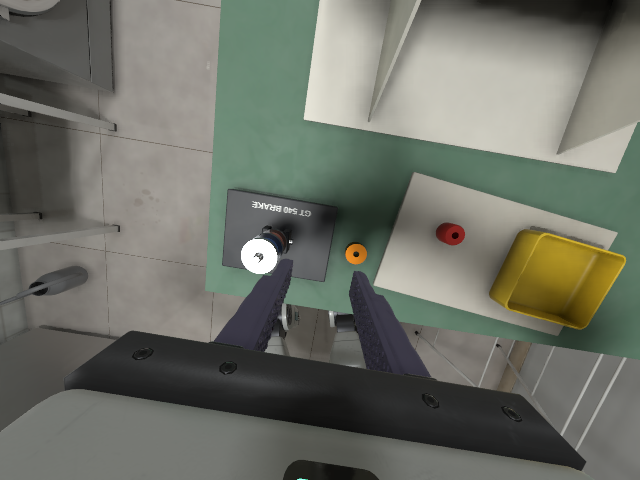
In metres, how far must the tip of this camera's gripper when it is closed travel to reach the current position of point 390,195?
0.175

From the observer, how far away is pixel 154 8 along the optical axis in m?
0.983

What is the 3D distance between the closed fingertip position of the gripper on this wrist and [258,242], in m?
0.070

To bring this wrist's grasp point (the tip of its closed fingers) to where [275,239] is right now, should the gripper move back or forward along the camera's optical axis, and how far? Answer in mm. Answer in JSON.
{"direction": "forward", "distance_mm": 42}

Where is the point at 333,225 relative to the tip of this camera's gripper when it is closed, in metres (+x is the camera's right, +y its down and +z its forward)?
(0.017, -0.054, 0.102)

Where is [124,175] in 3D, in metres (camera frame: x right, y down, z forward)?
(-0.987, -0.326, 1.139)

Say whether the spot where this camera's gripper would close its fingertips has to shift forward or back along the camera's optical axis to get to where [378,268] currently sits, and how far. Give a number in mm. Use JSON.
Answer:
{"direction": "forward", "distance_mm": 128}

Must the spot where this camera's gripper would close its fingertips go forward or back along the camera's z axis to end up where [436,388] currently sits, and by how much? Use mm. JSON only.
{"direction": "back", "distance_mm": 136}

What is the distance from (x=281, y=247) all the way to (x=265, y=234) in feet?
0.073

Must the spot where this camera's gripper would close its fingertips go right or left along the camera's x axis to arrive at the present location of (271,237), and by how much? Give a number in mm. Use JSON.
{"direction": "left", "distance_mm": 54}

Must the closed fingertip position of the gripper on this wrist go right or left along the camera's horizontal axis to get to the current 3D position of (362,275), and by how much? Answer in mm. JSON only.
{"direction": "right", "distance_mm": 35}

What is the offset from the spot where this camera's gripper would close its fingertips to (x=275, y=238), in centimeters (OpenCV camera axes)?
(-5.0, -3.6, 4.2)

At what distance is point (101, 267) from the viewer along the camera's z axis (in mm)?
1249

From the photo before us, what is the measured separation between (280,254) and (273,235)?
23mm

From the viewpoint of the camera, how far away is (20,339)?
46.95 inches

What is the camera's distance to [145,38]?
3.306 feet

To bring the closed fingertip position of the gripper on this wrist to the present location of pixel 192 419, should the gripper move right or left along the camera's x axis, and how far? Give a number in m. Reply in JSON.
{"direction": "left", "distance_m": 0.029}

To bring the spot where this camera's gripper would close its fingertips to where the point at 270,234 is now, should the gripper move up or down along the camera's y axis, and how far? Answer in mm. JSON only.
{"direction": "up", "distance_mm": 40}

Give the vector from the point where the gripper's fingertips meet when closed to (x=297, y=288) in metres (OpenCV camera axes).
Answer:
(-0.036, 0.041, 0.142)
